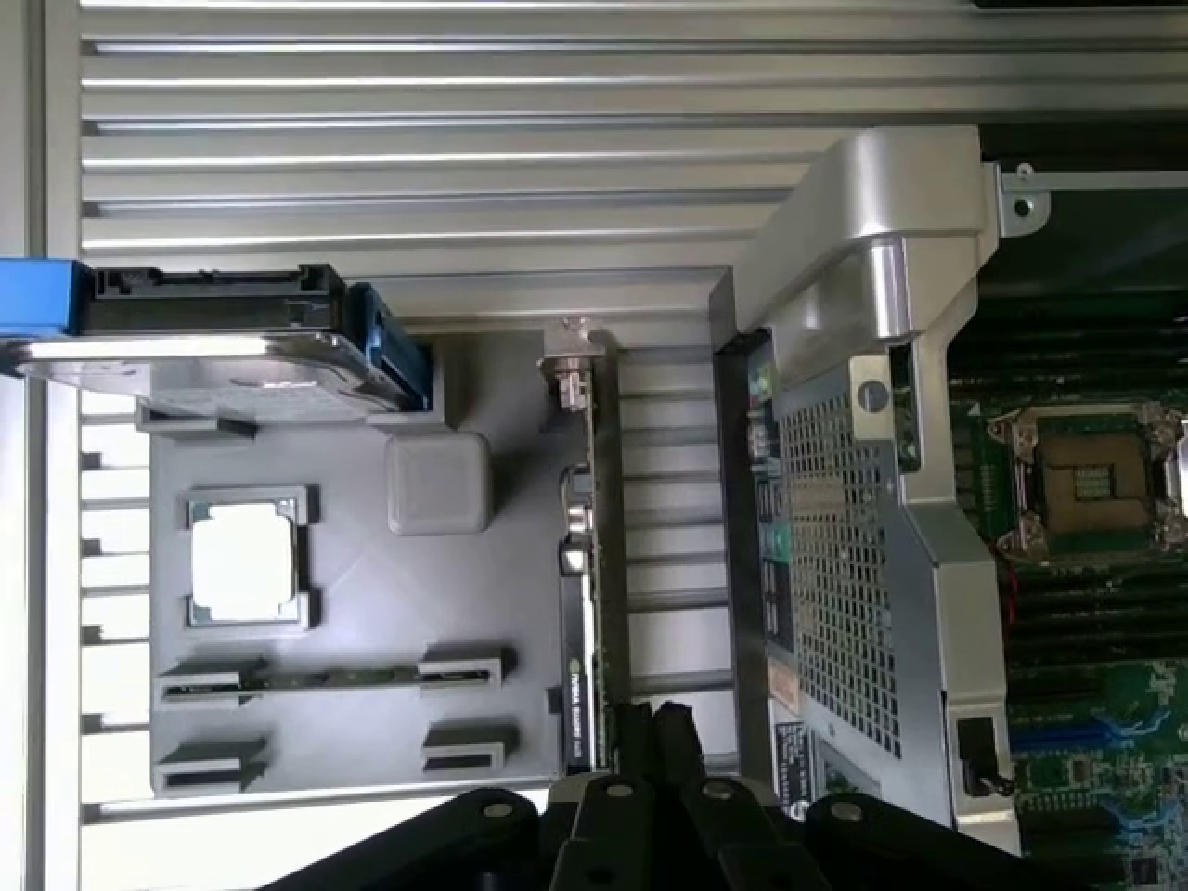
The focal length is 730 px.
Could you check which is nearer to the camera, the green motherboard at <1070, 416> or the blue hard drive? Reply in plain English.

Looking at the green motherboard at <1070, 416> and the blue hard drive, what sits nearer the lens is the blue hard drive.

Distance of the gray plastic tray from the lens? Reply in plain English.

Along the camera's viewing axis, the gray plastic tray is 33.8 cm out.

